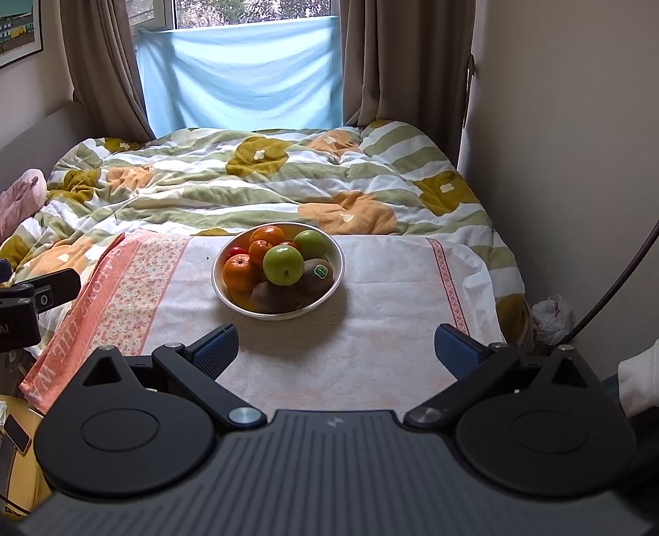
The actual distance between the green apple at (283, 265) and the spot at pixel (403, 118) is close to 46.3 in.
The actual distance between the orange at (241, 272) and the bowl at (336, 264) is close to 5.6 in.
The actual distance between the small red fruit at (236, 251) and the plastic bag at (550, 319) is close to 32.6 in.
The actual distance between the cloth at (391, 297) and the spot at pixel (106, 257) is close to 21.1 in.
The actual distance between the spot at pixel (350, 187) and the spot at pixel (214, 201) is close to 17.7 in.
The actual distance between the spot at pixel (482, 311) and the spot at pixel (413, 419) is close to 15.6 in.
